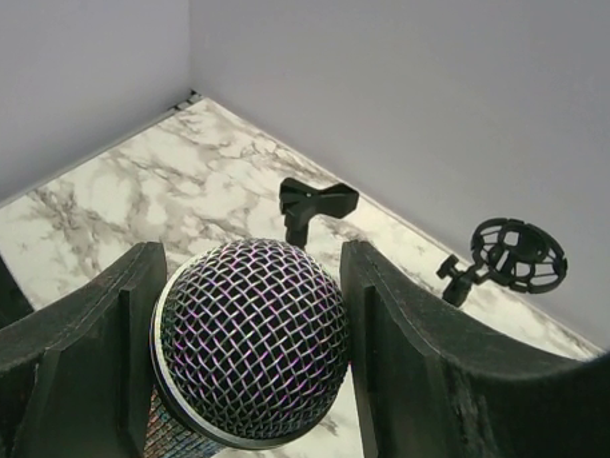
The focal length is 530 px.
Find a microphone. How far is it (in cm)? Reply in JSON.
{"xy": [248, 335], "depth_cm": 11.1}
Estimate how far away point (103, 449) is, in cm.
9.1
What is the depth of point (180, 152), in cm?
87.9
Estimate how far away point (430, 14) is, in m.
0.64
